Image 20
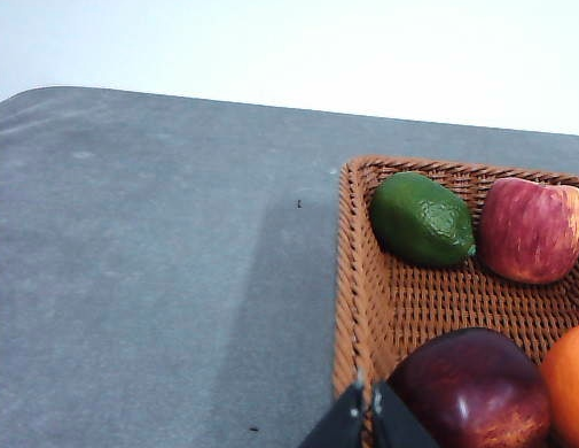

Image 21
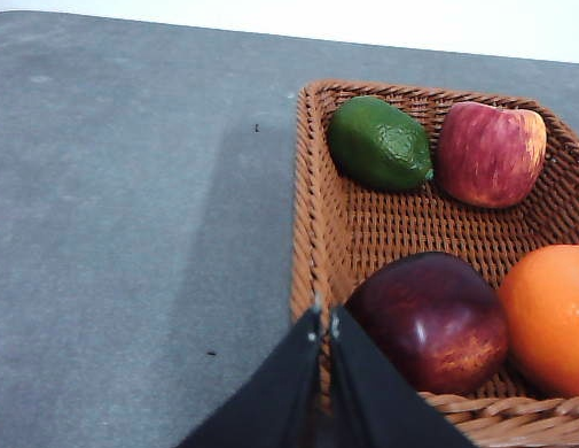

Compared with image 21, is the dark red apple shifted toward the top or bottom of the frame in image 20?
bottom
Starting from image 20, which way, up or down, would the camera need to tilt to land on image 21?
down
